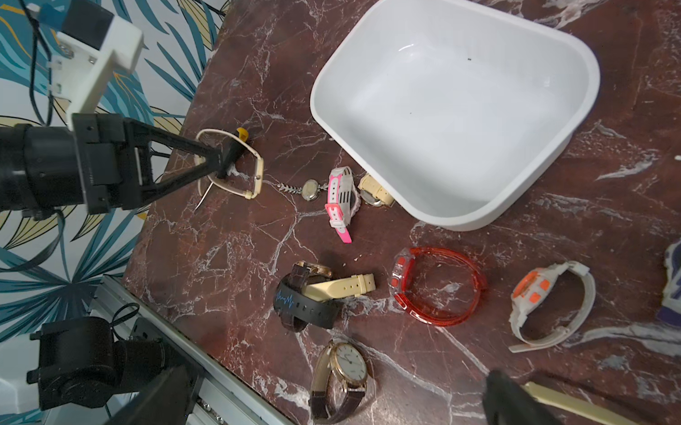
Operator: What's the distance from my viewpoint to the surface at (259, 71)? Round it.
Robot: The camera is 0.55 meters from the surface at (259, 71).
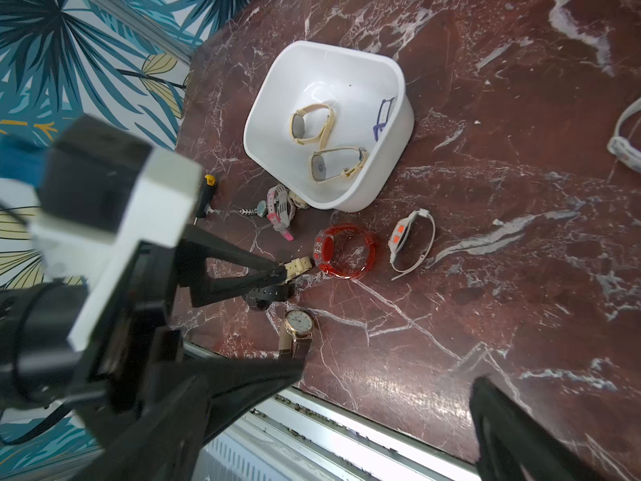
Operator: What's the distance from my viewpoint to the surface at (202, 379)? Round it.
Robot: The camera is 0.10 meters from the surface at (202, 379).
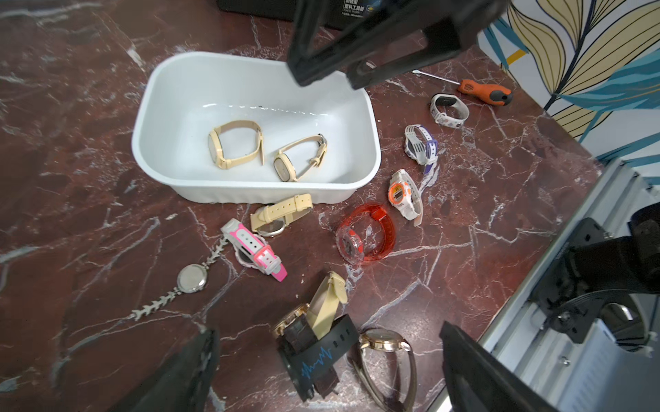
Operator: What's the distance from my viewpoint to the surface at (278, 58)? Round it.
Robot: The camera is 0.38 meters from the surface at (278, 58).
